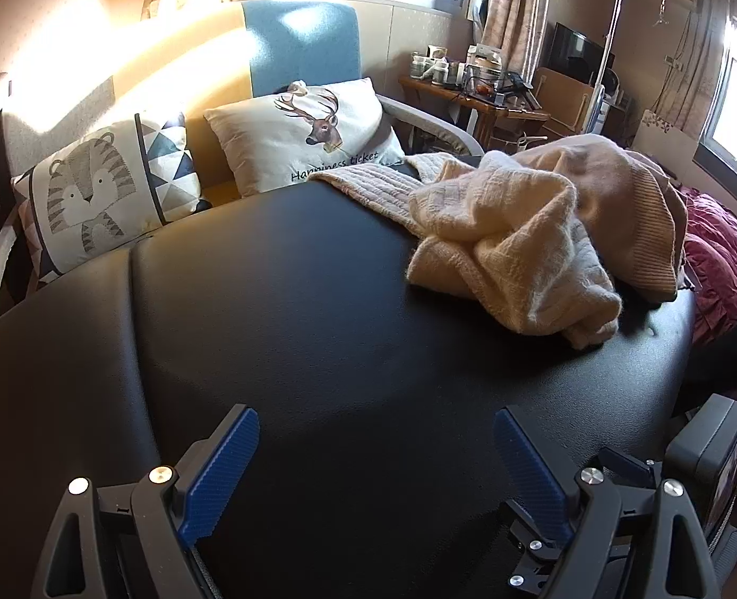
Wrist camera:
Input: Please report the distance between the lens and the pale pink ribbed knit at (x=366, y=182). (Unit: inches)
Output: 17.5 in
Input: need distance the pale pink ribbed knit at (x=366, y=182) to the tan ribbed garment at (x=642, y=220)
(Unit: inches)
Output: 15.8 in
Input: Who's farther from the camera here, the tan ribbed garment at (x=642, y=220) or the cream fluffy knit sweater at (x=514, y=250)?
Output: the tan ribbed garment
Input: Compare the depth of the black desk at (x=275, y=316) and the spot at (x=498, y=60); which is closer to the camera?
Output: the black desk at (x=275, y=316)
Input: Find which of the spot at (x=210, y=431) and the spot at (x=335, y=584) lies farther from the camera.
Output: the spot at (x=210, y=431)
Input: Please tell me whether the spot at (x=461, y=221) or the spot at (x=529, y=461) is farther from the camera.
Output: the spot at (x=461, y=221)
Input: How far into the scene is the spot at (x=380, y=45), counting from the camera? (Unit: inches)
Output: 43.0 in
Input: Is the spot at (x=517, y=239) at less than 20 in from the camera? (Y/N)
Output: Y
